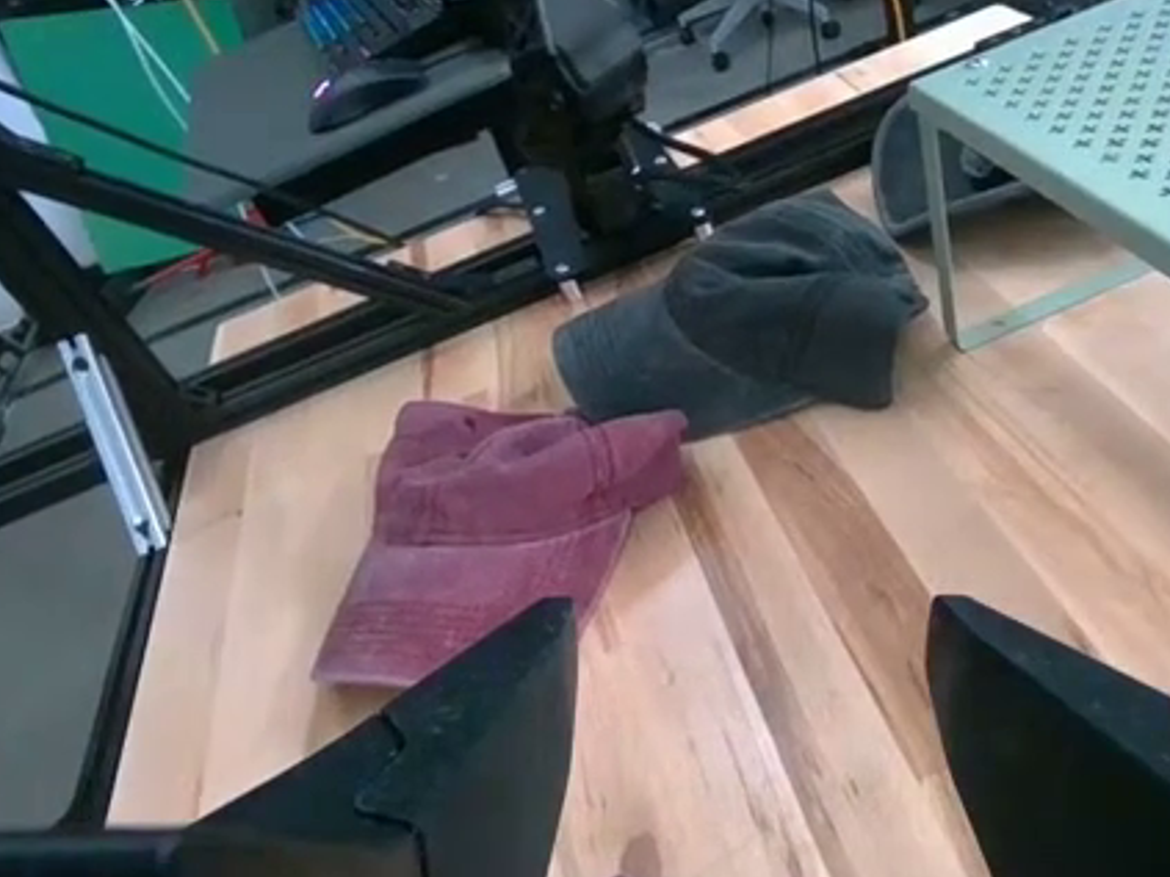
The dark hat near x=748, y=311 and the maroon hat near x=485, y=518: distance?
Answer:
Around 18.2 cm, point to point.
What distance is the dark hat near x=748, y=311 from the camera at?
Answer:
Depth: 49.4 cm.
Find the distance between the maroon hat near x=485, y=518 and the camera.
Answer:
It's 43.6 cm away.
